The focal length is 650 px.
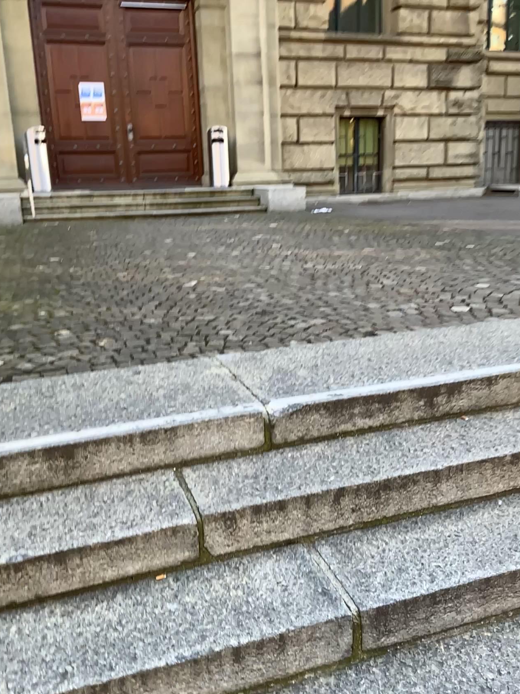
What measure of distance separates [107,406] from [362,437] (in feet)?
2.90

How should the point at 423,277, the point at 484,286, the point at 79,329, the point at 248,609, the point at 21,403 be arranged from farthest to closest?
1. the point at 423,277
2. the point at 484,286
3. the point at 79,329
4. the point at 21,403
5. the point at 248,609

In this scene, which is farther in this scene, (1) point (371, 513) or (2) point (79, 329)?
(2) point (79, 329)

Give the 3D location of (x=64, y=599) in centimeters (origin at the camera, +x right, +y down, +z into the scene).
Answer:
(-51, 66, 171)

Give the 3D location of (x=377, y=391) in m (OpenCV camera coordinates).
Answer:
(0.42, 0.16, 2.32)

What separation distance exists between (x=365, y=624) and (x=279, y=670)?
25 cm

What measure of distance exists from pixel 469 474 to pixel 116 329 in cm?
196

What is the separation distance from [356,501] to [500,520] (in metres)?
0.45

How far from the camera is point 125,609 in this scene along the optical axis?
167 cm

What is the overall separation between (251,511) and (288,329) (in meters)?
1.49

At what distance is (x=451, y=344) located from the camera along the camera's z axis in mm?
2866

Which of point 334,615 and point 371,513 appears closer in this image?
point 334,615

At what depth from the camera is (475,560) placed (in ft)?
5.95

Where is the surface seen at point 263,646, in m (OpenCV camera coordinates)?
(0.01, 0.71, 1.56)

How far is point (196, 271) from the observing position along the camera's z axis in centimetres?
489

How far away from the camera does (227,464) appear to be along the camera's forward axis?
6.84ft

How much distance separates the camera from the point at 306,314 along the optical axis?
3537 mm

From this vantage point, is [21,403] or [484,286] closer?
[21,403]

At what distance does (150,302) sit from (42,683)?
8.95 feet

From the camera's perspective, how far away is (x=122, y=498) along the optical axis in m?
1.92

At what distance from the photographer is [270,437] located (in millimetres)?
2209

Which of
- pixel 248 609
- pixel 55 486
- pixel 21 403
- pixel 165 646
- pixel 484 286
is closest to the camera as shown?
pixel 165 646

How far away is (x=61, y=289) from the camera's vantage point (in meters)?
4.40
